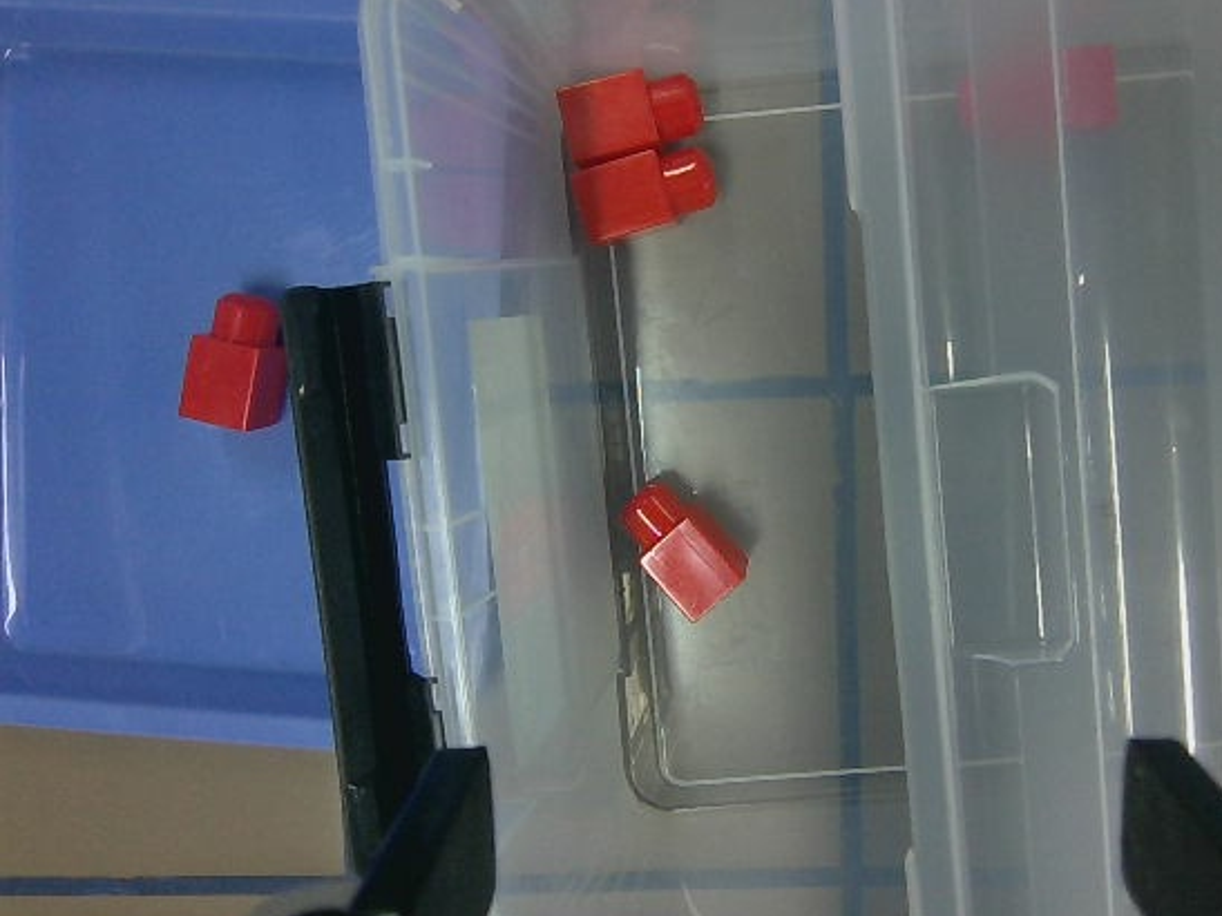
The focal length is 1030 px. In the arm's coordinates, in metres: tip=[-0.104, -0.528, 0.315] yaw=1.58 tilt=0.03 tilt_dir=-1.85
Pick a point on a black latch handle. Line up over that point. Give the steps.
Black latch handle: at (360, 523)
Spot straight below the gripper: (771, 452)
Error right in the image ~ -0.124 m
Error up in the image ~ 0.005 m, after correcting for the viewing angle (in raw pixels, the point is below the landing spot)
Image right, in the arm's axes = (cos(yaw), sin(yaw)) = (cos(1.58), sin(1.58)) = (-0.009, 1.000)
Image up, in the arm's axes = (-sin(yaw), cos(yaw)) = (-1.000, -0.009)
Move = error right * image right + error up * image up = -0.124 * (-0.009, 1.000) + 0.005 * (-1.000, -0.009) = (-0.004, -0.124) m
Goal = tip + move = (-0.104, -0.528) + (-0.004, -0.124) = (-0.108, -0.652) m
Distance to move = sqrt((-0.004)**2 + (-0.124)**2) = 0.124 m
Lined up before the move (within 0.02 m)? 0.124 >= 0.02, so no
